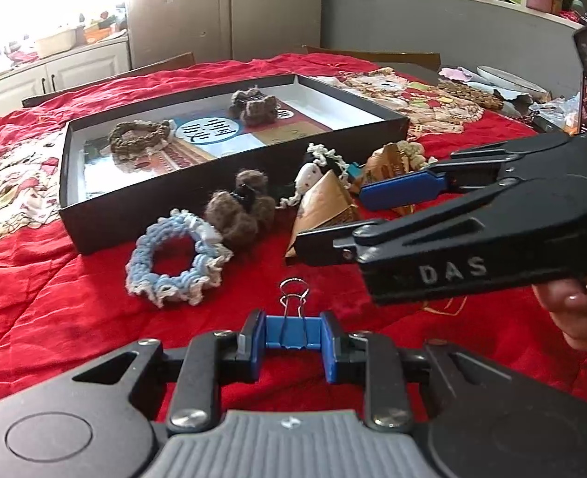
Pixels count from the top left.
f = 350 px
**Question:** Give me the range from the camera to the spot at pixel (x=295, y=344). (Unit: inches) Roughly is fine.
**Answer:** 5

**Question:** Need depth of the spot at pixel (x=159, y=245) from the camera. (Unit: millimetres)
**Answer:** 208

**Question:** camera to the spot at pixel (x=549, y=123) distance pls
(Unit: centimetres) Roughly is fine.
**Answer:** 50

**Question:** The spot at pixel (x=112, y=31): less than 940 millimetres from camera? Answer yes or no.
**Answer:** No.

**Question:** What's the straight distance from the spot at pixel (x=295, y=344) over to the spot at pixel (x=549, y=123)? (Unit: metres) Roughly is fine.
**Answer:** 0.67

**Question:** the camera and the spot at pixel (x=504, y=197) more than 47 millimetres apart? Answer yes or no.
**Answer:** Yes.

